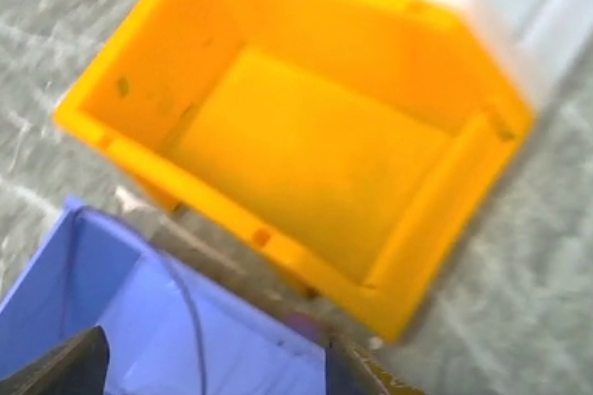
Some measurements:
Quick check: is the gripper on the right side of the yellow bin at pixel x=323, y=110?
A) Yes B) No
B
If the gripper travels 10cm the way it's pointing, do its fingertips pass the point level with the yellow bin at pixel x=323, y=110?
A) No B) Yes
A
